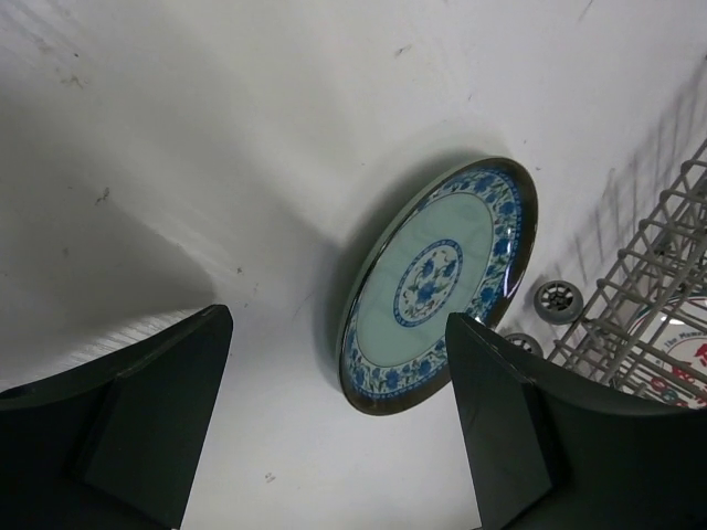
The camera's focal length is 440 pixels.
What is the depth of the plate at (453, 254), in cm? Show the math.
Actual size ≈ 14.4 cm
Edge pixels: (345, 394), (526, 172)
Size in pixels = √((526 - 345)² + (394 - 172)²) = 286 px
Depth = focal length × actual size / size in pixels = 440 × 14.4 / 286 = 22.2 cm
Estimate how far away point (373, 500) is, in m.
0.338
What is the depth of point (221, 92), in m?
0.119
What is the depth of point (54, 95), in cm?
9.6
